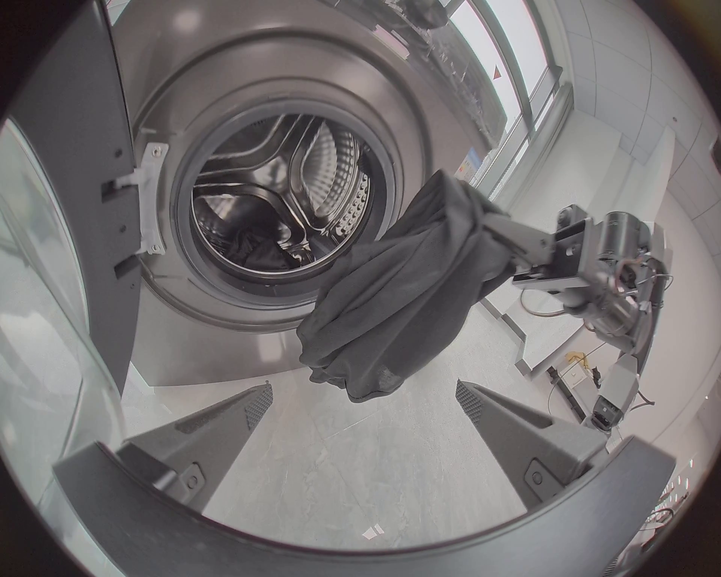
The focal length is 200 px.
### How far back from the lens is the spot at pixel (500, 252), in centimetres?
Maybe 13.1 centimetres.

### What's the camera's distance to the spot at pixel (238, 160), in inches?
13.8 inches or so.

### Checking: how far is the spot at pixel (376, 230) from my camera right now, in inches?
Approximately 13.2 inches.

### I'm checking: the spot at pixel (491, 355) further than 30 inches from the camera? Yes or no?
yes

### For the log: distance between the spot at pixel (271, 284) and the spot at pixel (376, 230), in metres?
Somewhere around 0.220 metres.

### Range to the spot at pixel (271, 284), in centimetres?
35.5 centimetres or so.

